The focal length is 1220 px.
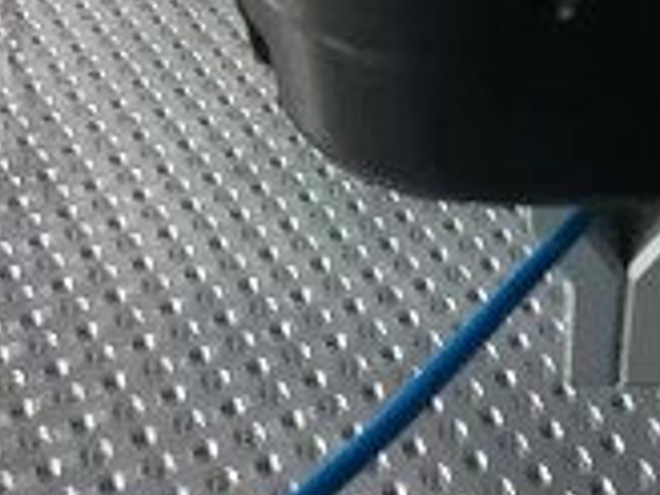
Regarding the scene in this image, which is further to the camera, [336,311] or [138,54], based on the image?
[138,54]

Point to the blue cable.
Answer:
(327,480)

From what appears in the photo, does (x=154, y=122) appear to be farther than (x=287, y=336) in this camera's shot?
Yes

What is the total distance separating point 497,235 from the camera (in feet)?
1.56

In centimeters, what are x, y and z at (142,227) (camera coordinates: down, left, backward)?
(-0.7, 6.9, -48.0)

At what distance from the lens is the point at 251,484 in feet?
1.21

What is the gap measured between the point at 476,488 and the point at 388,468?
28mm

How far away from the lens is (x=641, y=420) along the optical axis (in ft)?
1.27

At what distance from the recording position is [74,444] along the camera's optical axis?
387mm

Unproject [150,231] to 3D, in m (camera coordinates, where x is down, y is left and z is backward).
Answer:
(-0.006, 0.066, -0.477)

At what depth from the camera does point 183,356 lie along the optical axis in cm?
41.9

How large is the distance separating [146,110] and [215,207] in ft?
0.27

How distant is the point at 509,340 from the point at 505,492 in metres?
0.07

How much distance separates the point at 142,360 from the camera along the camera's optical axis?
41.8cm

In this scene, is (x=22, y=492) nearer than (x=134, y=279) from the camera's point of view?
Yes

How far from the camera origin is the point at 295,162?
20.36 inches

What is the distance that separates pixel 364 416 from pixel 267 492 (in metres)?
0.04

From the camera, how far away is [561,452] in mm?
375
